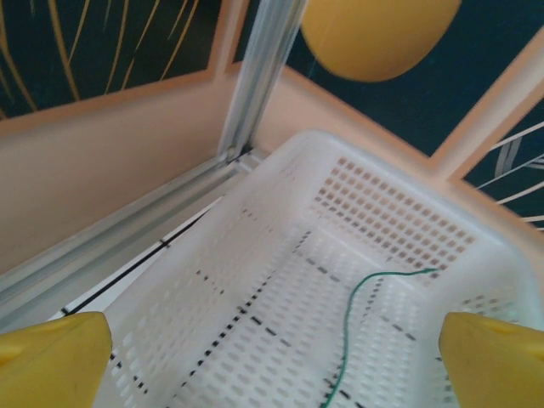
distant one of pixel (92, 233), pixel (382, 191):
Pixel (382, 191).
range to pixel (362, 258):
396 mm.
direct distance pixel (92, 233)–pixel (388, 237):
309 mm.
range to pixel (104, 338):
93 mm.
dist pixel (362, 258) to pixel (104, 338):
342 mm.
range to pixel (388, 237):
382 mm.
